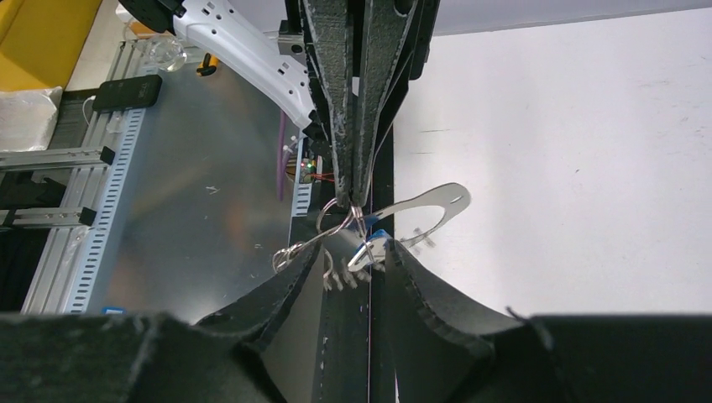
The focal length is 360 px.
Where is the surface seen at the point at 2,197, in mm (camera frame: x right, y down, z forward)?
(-692, -13, 702)

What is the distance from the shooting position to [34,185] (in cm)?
70.0

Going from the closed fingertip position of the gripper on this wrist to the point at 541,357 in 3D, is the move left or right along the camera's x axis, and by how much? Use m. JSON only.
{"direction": "right", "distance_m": 0.017}

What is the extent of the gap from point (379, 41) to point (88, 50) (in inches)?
102.02

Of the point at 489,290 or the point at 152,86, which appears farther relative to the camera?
the point at 152,86

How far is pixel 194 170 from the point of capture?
0.651m

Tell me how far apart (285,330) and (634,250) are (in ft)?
1.842

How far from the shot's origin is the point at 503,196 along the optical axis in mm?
535

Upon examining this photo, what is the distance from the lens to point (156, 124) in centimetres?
70.9

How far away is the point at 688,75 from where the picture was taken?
0.559 metres

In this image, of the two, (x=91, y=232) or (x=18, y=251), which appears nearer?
(x=91, y=232)

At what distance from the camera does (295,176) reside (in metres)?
0.609

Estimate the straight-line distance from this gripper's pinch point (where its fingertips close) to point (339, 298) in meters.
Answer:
0.390

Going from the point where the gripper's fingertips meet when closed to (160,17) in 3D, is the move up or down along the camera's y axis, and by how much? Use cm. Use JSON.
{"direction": "up", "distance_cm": 23.1}

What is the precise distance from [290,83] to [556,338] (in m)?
0.475

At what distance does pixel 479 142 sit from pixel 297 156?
0.299 m

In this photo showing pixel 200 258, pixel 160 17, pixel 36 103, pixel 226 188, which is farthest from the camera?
pixel 36 103

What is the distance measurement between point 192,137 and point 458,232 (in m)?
0.511

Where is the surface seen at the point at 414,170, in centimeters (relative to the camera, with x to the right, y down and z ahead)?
(9.2, -5.5, 57.6)

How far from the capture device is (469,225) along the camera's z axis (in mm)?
527

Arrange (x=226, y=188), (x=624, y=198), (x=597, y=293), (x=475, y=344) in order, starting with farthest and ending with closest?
(x=226, y=188) > (x=624, y=198) > (x=597, y=293) > (x=475, y=344)

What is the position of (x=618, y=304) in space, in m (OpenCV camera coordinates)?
(0.333, 0.127, 0.456)

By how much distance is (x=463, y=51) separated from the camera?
65.0cm

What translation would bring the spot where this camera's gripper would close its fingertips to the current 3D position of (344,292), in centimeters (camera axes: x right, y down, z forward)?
(-1.6, 10.9, 37.4)

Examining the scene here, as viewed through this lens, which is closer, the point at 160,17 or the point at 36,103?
the point at 160,17

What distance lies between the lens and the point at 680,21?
23.60 inches

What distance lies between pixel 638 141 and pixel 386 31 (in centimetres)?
56.7
